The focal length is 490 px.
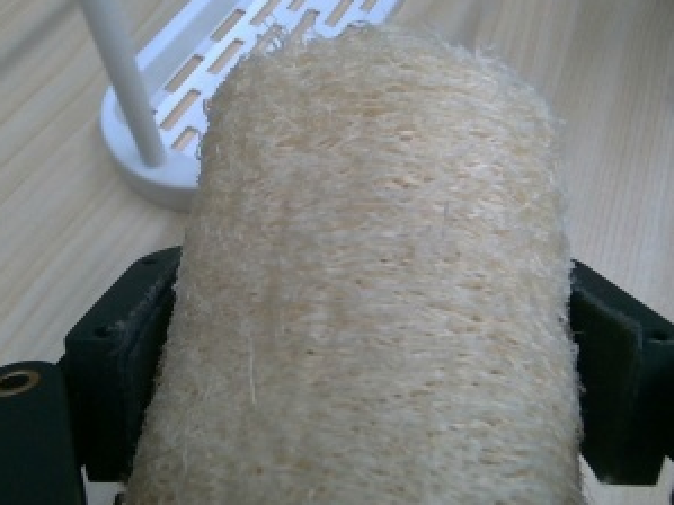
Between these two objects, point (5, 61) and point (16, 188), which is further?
point (5, 61)

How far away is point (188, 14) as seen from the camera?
0.594 ft

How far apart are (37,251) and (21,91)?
72 millimetres

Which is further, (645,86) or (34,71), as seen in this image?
(645,86)

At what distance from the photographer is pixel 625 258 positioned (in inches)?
6.77

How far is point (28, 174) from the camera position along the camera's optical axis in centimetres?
16.2

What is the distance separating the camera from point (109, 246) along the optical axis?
153 mm

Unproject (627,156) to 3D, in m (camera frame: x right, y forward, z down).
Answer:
(0.111, 0.192, -0.037)

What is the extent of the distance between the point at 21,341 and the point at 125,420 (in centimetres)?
9.7

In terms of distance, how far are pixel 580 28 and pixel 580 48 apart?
0.54 inches

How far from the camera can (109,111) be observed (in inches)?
6.16

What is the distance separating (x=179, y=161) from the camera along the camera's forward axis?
0.151 metres

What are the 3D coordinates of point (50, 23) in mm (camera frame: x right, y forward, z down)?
(-120, 194, -96)

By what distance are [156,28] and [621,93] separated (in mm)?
195

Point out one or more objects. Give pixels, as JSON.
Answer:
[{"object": "beige loofah sponge", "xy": [384, 282]}]

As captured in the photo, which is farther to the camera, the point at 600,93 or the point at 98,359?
the point at 600,93

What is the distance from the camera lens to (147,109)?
13.0 centimetres

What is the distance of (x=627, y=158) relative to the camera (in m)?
0.192
